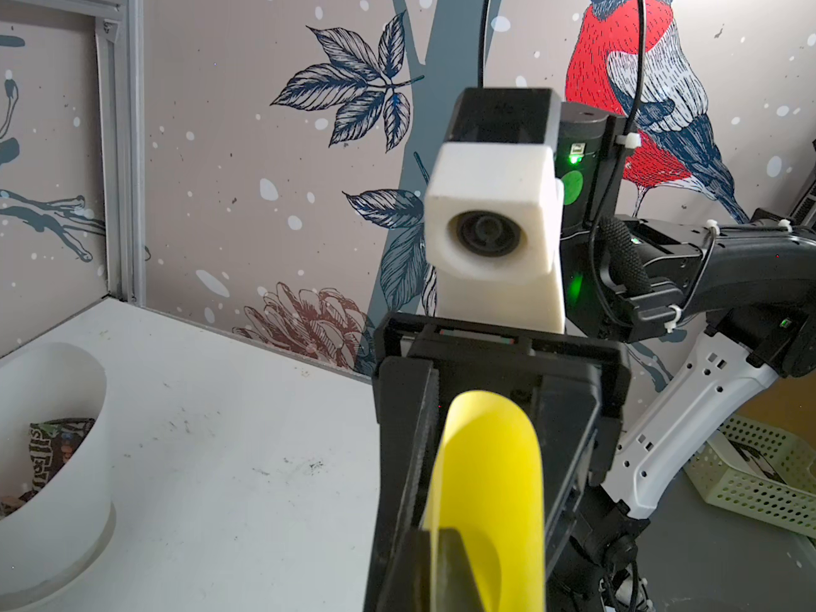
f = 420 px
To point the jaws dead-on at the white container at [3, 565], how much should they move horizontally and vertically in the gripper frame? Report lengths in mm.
330 millimetres to the left, then 221 millimetres down
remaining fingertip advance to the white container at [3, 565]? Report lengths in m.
0.141 metres
